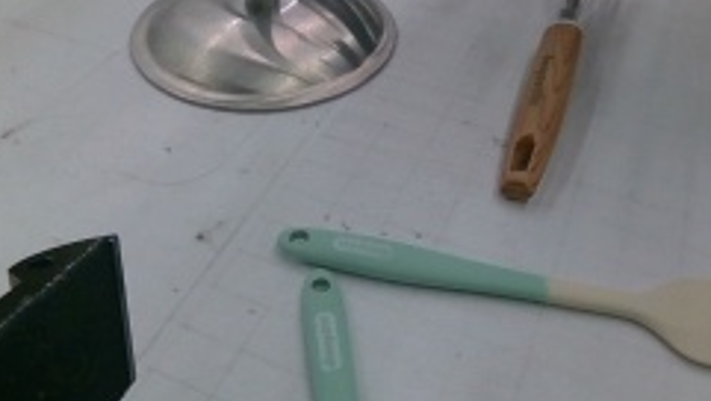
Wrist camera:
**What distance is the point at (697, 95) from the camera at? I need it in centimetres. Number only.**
33.8

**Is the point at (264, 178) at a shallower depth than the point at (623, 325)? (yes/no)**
no

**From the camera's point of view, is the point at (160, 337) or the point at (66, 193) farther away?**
point at (66, 193)

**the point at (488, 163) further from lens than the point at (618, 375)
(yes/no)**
yes

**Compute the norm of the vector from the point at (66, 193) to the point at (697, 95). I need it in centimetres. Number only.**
31.7

